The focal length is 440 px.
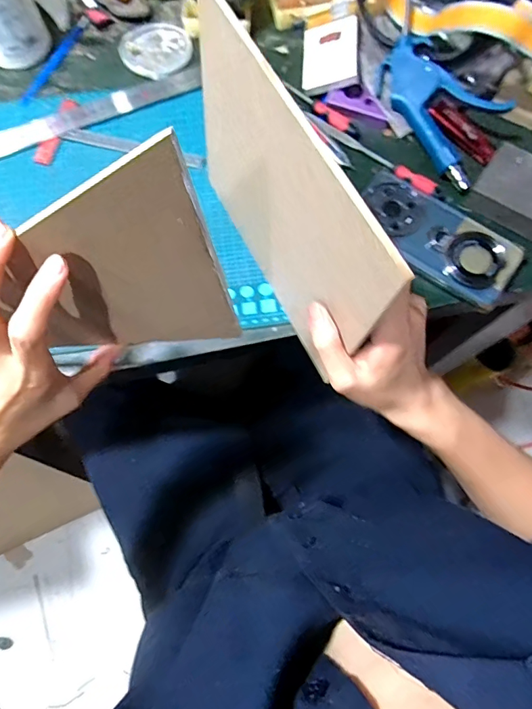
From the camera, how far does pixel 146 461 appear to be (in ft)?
1.91

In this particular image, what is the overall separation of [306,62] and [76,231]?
0.38m

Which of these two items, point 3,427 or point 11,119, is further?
point 11,119

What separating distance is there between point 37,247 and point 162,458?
0.39 m

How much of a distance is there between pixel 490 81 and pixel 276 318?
1.144 ft

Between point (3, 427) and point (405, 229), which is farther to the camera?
point (405, 229)

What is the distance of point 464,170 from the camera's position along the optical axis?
440 mm

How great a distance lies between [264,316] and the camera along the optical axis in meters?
0.41

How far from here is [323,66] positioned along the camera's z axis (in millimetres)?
468

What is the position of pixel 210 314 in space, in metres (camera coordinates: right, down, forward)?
(-0.038, -0.028, 0.302)

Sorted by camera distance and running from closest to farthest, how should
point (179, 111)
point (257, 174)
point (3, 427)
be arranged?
1. point (3, 427)
2. point (257, 174)
3. point (179, 111)

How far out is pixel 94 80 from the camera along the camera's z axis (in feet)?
1.61

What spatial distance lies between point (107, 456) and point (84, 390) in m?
0.32

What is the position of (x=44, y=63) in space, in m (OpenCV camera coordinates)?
(-0.253, -0.333, 0.499)

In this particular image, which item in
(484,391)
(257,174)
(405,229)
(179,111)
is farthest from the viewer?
(484,391)

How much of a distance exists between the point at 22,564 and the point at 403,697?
1125mm

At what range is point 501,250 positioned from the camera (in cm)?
41.0

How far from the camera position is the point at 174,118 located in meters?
0.47

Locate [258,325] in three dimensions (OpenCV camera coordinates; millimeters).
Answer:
(-7, -27, 404)

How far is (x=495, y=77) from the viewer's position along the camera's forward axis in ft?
1.51

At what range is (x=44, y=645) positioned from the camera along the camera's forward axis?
1.01 m

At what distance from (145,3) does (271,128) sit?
39.3cm
